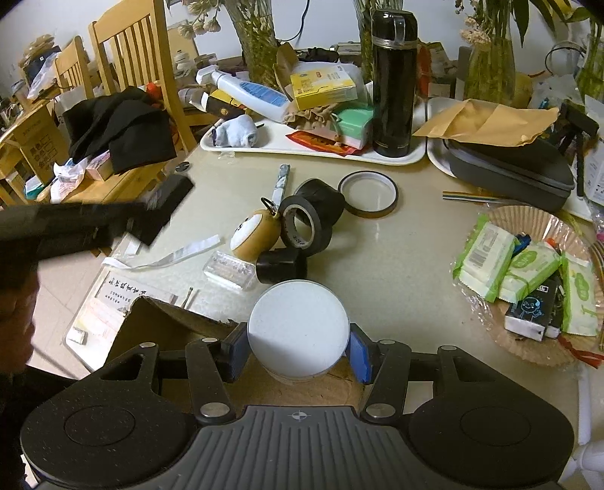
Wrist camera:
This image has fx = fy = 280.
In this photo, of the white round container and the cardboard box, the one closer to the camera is the white round container.
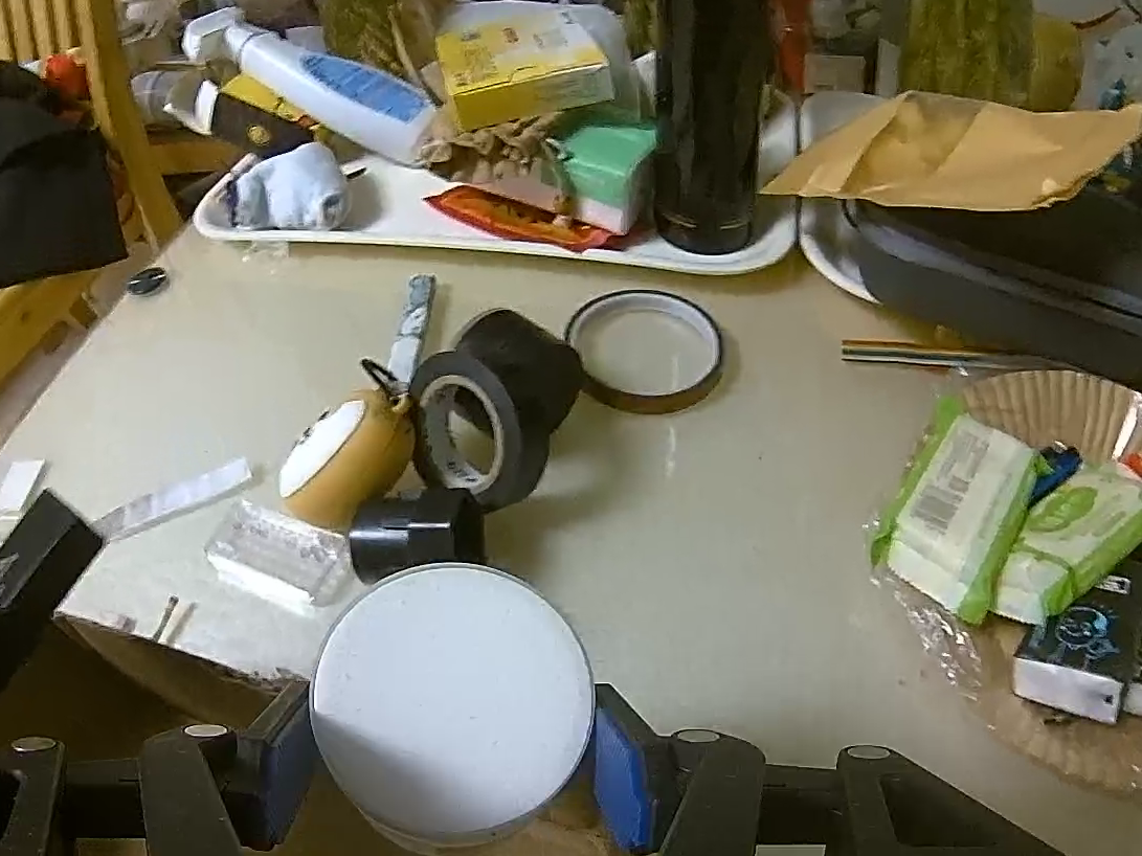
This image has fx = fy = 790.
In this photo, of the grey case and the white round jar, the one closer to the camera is the white round jar.
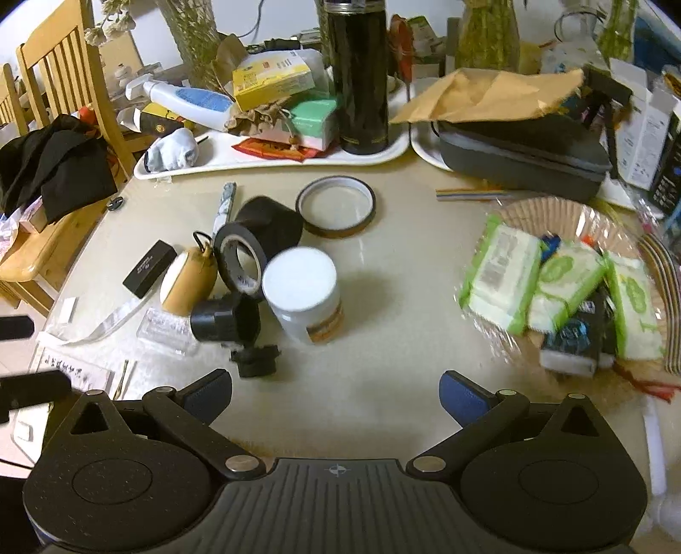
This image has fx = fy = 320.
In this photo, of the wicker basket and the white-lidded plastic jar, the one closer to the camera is the white-lidded plastic jar.
